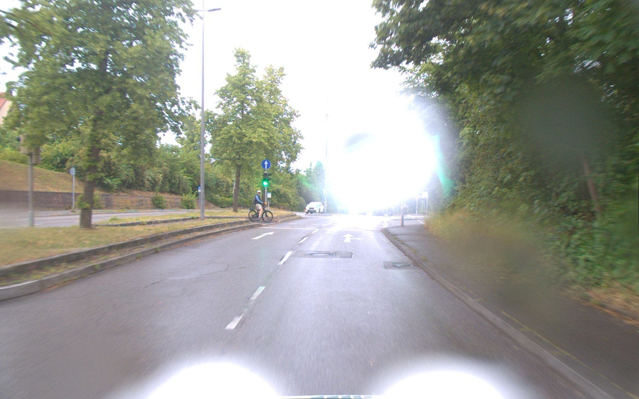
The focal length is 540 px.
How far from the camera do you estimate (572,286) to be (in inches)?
299

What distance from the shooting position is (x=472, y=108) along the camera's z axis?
18.6 metres

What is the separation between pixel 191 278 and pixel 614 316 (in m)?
6.75

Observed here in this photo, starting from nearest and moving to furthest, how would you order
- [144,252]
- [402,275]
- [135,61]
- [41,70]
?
[402,275] < [144,252] < [41,70] < [135,61]

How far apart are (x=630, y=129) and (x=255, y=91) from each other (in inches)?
1190

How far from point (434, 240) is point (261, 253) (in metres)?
6.33

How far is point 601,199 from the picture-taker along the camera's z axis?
30.2 feet

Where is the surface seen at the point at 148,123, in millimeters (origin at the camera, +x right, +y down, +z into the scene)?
(-4827, -1894, 14726)

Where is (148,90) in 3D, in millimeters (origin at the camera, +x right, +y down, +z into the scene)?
(-4655, -2660, 14196)

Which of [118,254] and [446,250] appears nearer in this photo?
[118,254]

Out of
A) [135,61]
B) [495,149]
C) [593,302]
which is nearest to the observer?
[593,302]

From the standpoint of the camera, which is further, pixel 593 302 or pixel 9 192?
pixel 9 192

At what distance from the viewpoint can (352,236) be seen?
22.2 meters

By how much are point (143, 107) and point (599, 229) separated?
11.1 metres

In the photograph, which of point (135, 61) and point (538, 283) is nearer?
point (538, 283)

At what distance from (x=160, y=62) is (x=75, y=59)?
228cm

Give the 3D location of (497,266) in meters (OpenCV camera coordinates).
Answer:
(3.41, 1.33, 10.60)

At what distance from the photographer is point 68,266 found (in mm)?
9519

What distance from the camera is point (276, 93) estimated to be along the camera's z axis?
1722 inches

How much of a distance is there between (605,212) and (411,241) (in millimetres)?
9904

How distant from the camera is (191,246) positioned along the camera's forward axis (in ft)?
53.2

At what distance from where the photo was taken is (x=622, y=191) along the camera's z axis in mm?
8263

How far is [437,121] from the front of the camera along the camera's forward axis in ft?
74.2
